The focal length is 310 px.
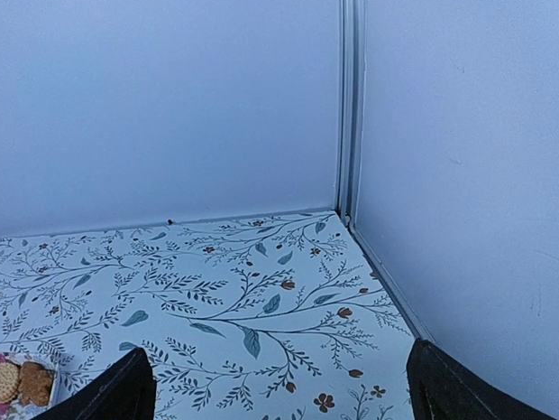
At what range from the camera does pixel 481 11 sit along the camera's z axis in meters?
0.17

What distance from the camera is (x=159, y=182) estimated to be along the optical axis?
469mm

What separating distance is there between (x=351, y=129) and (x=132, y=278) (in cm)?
38.4

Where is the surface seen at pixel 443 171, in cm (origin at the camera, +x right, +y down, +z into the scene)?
(16.3, -3.8, 27.6)

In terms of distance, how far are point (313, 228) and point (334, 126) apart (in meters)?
0.17

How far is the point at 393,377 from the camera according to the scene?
0.23 meters

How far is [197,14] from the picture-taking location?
36.6 cm

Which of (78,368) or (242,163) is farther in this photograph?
(242,163)

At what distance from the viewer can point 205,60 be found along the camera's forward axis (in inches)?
15.72

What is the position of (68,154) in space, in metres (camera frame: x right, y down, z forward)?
(-0.343, -0.091, 0.415)

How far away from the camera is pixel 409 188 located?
1.130 ft

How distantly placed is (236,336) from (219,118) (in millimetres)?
310

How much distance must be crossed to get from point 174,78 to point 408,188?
35.4 centimetres

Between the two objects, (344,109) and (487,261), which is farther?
(344,109)

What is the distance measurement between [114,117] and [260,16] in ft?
0.87

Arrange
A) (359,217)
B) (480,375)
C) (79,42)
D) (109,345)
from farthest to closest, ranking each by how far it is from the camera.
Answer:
(359,217) > (79,42) > (109,345) > (480,375)

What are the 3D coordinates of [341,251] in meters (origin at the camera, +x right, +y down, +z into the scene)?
(0.081, 0.054, 0.396)

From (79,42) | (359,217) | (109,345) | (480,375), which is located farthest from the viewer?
(359,217)

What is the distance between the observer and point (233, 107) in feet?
1.44

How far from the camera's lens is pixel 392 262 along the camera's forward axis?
15.77 inches

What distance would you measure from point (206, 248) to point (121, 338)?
0.570 feet

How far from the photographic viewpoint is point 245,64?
41.3 cm

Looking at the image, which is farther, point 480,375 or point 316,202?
point 316,202
